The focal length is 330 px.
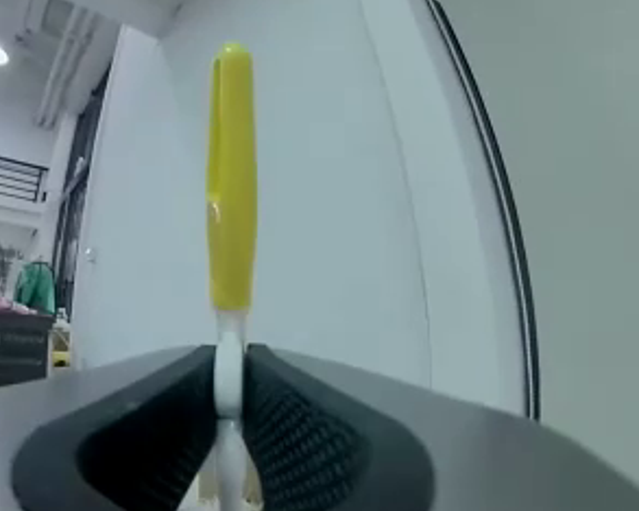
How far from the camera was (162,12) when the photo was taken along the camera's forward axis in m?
1.272

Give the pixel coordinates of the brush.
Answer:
(230,387)

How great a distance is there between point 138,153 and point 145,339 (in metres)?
0.901

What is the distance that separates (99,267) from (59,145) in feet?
15.430

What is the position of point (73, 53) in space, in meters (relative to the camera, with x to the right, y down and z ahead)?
(-3.550, -2.893, 3.326)

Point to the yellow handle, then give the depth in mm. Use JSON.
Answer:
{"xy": [234, 182], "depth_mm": 102}

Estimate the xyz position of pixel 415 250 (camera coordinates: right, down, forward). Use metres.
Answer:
(0.160, -0.007, 0.562)

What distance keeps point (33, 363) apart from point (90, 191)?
1.398 m

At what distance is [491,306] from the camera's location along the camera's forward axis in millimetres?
445

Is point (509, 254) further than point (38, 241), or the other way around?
point (38, 241)

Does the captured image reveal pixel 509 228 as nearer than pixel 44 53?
Yes

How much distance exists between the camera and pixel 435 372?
48.3 cm

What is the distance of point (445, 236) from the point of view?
487mm

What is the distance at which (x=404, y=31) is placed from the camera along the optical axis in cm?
52.7

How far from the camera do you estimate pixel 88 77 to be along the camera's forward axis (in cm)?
374.3

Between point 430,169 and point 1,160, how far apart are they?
7106 mm

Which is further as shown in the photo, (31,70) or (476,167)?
(31,70)

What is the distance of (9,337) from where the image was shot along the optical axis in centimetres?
98.6

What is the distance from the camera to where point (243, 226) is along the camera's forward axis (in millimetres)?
106
